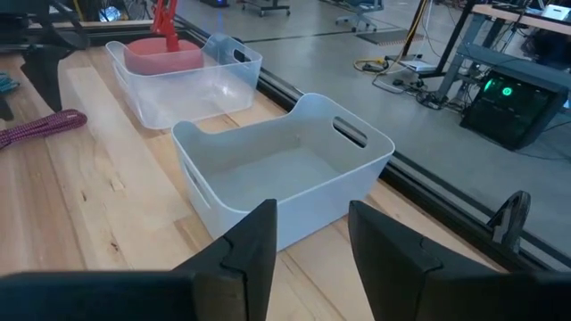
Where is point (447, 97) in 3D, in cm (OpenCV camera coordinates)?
(169.4, -67.3, 300.3)

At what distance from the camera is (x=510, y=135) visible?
2391 mm

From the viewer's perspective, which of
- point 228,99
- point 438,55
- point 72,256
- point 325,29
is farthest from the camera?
point 325,29

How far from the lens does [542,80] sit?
218.3 cm

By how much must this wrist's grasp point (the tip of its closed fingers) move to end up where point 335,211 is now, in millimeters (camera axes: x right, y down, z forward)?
(39, 32, 182)

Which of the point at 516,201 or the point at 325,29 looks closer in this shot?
the point at 516,201

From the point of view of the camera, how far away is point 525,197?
309 millimetres

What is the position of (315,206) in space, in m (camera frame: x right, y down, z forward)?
(0.026, 0.039, 0.253)

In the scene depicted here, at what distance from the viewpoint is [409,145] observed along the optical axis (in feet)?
7.358

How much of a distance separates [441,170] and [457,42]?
1.978 m

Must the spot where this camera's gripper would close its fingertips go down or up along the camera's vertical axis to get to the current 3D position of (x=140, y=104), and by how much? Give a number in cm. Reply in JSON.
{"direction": "up", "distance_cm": 9.3}

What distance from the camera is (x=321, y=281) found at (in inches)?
9.99

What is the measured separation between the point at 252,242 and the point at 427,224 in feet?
0.997

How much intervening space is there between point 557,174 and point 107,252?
2911mm

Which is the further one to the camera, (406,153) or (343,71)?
(343,71)

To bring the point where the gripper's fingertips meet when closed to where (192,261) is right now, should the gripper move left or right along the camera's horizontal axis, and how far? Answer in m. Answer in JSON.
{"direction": "left", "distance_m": 0.031}

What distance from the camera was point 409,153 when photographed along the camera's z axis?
214.8 cm

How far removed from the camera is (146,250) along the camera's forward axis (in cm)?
25.5

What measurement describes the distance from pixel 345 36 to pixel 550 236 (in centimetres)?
388.4

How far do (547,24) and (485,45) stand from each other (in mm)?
573

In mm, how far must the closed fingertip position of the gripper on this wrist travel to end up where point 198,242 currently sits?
192

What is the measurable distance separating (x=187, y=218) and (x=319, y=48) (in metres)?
4.005

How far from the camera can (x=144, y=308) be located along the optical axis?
36 millimetres

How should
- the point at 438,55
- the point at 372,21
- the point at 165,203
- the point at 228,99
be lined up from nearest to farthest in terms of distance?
the point at 165,203 < the point at 228,99 < the point at 438,55 < the point at 372,21

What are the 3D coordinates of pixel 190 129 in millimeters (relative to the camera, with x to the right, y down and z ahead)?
(-95, -32, 286)

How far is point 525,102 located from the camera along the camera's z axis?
2284 mm

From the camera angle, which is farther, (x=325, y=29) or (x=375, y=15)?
(x=375, y=15)
